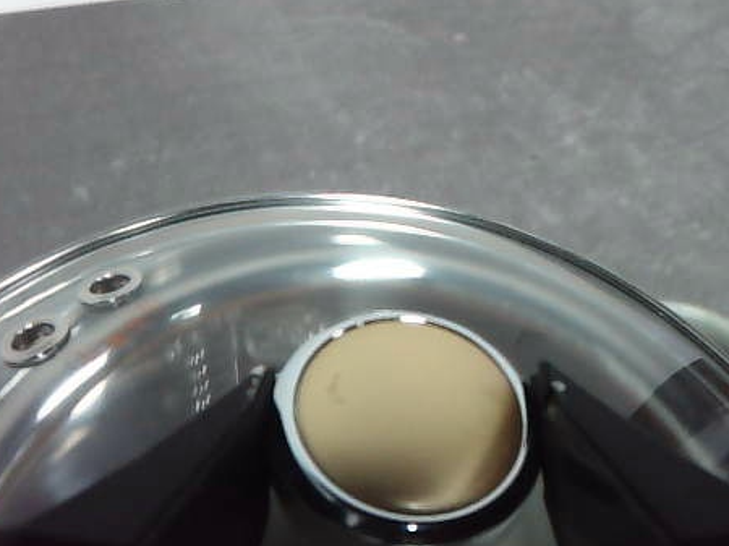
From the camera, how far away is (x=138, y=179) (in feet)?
1.529

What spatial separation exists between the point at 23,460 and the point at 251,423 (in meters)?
0.079

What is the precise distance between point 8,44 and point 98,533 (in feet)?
1.874

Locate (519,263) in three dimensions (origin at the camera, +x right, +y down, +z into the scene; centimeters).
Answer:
(4.5, -0.3, 21.3)

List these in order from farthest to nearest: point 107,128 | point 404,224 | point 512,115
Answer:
point 512,115, point 107,128, point 404,224

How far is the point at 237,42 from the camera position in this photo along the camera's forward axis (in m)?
0.576

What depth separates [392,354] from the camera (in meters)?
0.126

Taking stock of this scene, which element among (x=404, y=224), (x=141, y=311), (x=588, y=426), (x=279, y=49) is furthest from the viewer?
(x=279, y=49)

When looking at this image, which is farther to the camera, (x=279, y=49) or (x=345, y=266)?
(x=279, y=49)

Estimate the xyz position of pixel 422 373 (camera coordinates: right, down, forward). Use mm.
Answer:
(10, 17, 124)

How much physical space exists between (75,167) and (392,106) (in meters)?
0.219

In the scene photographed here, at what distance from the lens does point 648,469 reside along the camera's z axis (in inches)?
3.59

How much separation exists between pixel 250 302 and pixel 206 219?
0.101 feet

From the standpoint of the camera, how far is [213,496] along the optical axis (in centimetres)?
10.2

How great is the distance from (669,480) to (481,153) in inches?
17.08

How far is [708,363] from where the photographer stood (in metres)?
0.192

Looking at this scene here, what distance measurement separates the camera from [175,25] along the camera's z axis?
0.590m

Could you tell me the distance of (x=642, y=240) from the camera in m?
0.458

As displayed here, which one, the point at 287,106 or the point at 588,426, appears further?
the point at 287,106

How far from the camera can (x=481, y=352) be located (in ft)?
0.418

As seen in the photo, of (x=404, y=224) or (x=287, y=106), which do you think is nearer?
(x=404, y=224)

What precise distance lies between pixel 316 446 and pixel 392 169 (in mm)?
388

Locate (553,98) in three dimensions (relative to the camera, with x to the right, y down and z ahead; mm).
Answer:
(145, -135, 555)
